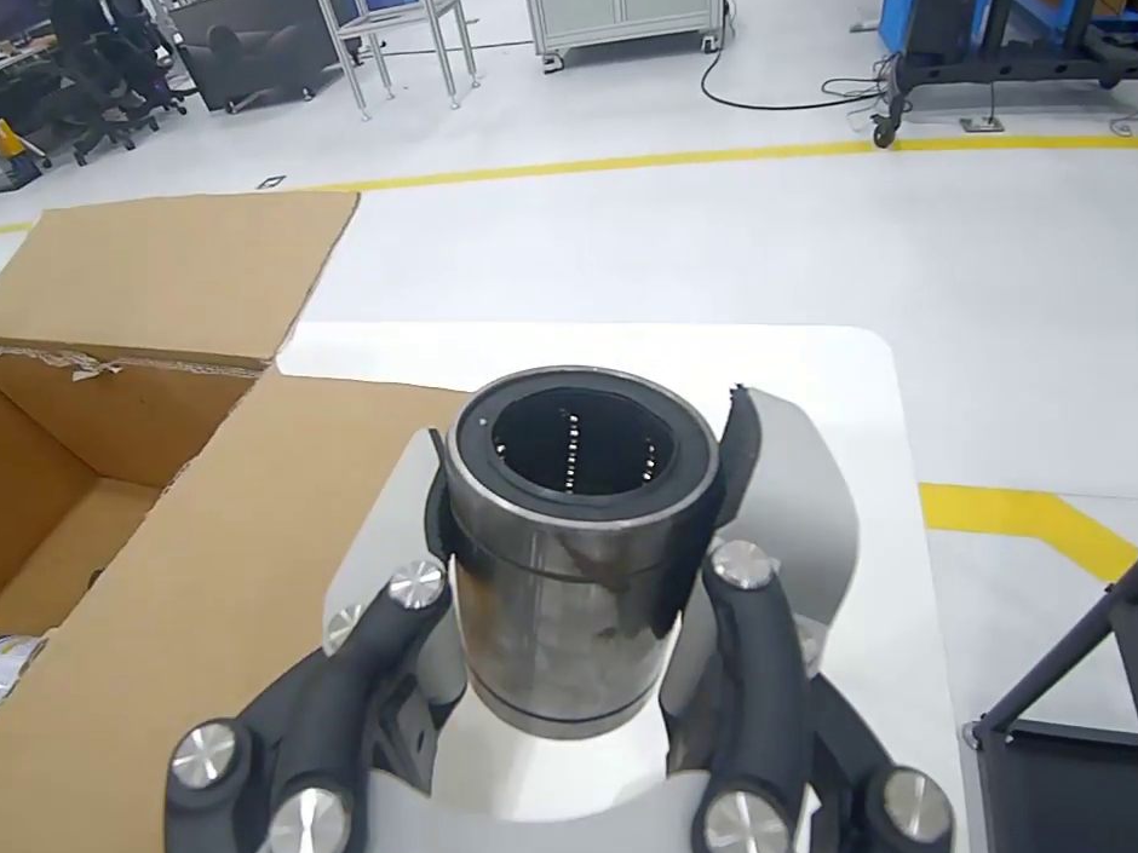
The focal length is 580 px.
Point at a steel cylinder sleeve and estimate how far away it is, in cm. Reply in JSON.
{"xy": [625, 532], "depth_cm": 9.0}
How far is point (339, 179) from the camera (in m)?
2.659
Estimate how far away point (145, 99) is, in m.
3.854
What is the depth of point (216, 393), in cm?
31.3
